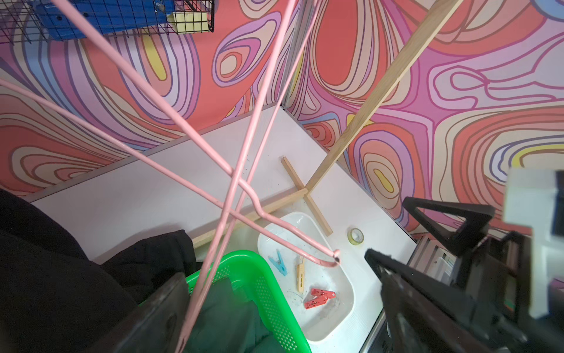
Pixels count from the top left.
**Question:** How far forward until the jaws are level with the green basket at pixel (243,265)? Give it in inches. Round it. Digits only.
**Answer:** 9

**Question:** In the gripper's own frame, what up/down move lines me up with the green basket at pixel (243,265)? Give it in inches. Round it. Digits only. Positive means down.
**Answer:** 10

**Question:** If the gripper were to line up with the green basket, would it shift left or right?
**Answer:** left

